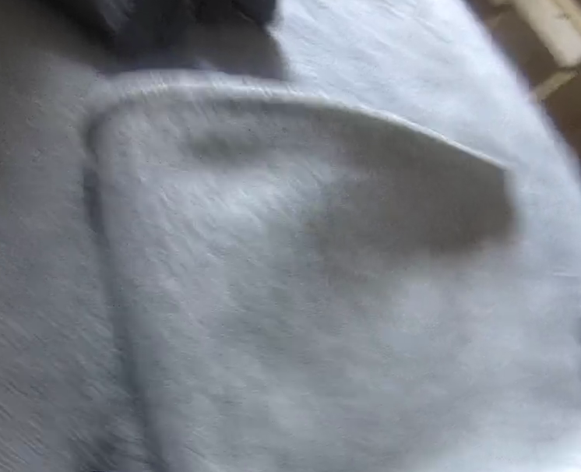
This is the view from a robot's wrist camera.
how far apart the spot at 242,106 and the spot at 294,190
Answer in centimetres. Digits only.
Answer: 3.2
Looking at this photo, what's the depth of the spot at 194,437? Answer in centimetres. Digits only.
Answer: 13.8
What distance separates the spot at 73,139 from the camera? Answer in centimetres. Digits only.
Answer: 18.9
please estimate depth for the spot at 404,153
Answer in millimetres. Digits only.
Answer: 223
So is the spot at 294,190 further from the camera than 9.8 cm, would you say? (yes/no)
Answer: Yes.
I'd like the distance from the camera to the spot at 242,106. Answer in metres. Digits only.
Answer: 0.185
